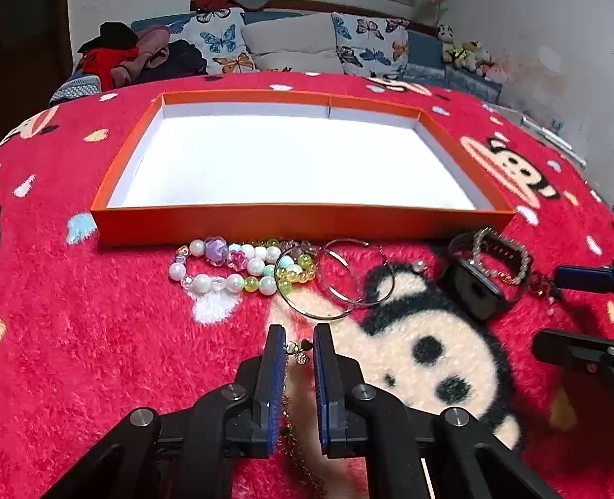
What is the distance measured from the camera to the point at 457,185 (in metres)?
0.265

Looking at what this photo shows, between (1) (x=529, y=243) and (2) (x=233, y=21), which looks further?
(2) (x=233, y=21)

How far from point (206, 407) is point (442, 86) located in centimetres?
238.5

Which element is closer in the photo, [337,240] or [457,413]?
[457,413]

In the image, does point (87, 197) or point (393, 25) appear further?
point (393, 25)

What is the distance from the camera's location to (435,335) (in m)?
0.153

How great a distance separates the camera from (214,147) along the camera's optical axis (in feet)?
0.810

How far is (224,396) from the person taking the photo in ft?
0.236

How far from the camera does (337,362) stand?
0.300 ft

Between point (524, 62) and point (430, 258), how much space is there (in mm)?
2301

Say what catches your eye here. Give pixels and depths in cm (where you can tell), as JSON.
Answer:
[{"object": "black wristband", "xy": [472, 286], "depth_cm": 15.9}, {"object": "thin gold chain", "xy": [291, 443]}, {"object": "red monkey-print blanket", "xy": [53, 329], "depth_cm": 12.0}, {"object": "orange tray", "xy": [301, 220], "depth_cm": 17.1}, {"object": "small charm", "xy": [301, 353], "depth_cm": 13.9}]

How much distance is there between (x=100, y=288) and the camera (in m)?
0.144

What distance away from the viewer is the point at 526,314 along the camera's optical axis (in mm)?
169

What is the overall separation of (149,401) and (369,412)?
10.0cm

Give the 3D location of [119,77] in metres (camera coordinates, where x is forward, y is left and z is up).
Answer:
(0.952, 0.788, 0.733)

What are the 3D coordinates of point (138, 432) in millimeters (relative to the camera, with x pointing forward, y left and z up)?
(54, 40, -43)

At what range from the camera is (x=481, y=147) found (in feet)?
1.173

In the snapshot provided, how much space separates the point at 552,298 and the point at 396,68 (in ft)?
6.735
